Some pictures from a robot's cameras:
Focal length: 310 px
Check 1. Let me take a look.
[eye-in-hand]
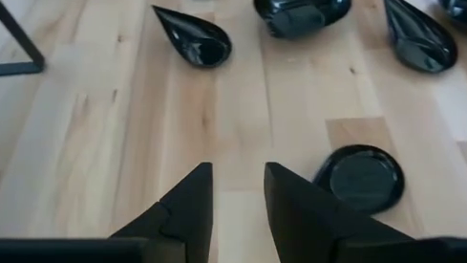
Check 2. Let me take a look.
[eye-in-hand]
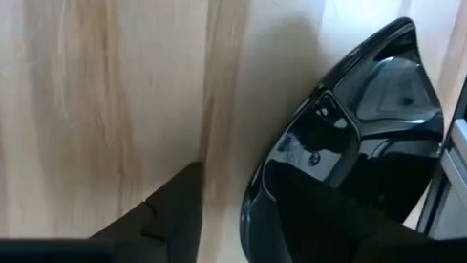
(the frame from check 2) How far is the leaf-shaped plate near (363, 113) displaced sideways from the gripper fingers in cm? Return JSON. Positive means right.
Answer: {"right_cm": 3.9}
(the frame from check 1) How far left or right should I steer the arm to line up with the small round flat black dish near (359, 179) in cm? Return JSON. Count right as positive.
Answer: {"right_cm": 8.9}
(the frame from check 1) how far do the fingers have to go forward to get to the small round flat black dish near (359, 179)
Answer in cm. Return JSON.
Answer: {"answer_cm": 8.7}
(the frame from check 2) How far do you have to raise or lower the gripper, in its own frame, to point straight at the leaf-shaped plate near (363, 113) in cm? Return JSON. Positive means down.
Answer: {"down_cm": -2.4}
